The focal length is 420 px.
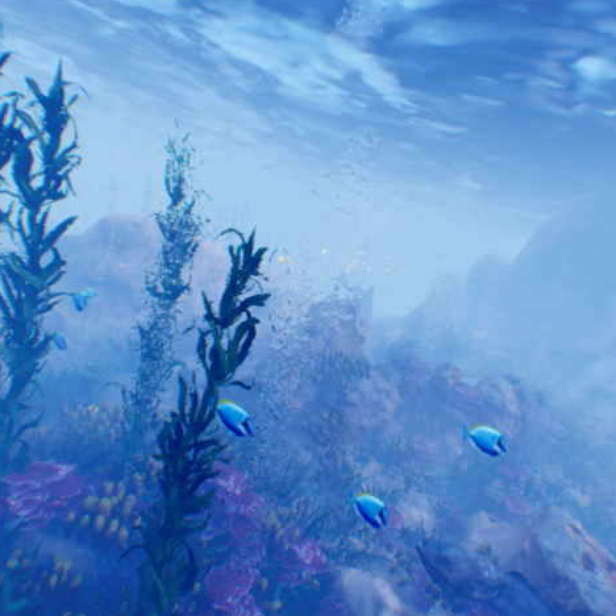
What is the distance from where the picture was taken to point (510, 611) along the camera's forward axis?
7.63 meters

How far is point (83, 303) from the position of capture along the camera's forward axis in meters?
7.37

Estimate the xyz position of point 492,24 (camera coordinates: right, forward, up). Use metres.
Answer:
(4.76, 10.04, 7.27)

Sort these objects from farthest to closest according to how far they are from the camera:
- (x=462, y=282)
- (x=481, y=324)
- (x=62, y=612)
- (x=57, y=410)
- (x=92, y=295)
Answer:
(x=462, y=282) → (x=481, y=324) → (x=92, y=295) → (x=57, y=410) → (x=62, y=612)

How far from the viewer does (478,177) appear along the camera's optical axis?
2578 cm

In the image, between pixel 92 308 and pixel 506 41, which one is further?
pixel 92 308

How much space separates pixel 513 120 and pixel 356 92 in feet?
21.3

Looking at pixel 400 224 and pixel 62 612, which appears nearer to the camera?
pixel 62 612

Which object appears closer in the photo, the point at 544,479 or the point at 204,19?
the point at 544,479

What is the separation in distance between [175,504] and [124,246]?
15.5 meters

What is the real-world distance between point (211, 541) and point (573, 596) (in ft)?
20.8

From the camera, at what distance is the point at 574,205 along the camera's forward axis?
23.4 meters

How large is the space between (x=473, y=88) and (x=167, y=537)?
1536 cm

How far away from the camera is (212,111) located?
27.0 metres

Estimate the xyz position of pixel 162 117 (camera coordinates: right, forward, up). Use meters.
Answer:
(-11.26, 33.32, 15.03)

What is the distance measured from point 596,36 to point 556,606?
40.3 ft

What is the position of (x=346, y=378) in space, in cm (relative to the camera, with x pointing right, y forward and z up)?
(123, 1275, -208)

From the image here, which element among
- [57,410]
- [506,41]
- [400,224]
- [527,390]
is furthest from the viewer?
[400,224]

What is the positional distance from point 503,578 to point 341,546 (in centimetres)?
326

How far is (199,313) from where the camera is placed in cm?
1894

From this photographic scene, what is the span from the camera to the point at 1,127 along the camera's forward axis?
664 cm

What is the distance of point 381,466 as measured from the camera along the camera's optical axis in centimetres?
1213

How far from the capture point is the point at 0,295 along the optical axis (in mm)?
7582
